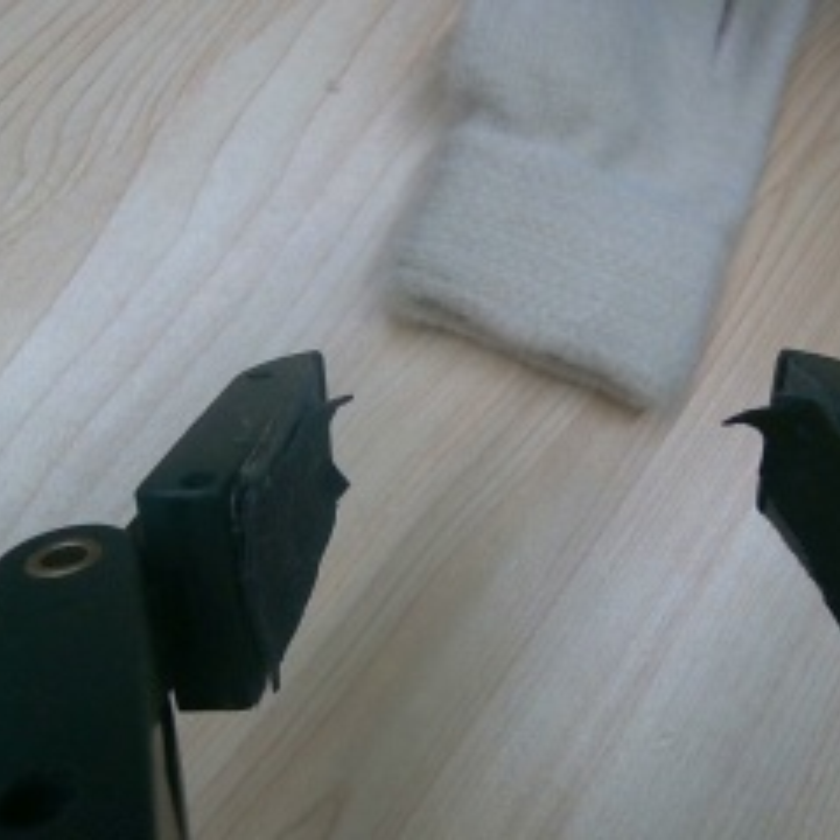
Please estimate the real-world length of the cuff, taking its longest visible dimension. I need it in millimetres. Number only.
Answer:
80
